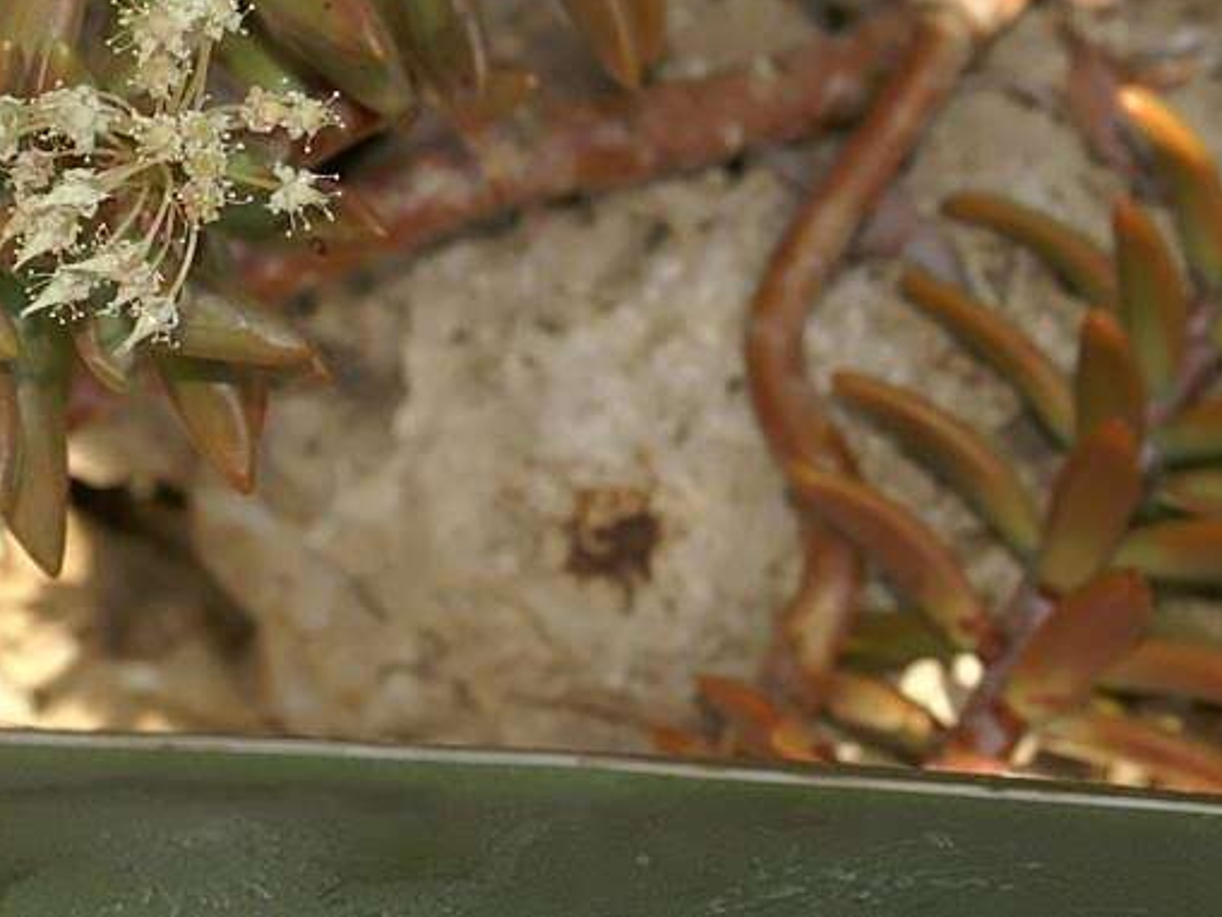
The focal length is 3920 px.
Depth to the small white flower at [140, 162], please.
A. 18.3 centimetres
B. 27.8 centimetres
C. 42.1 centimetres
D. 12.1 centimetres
C.
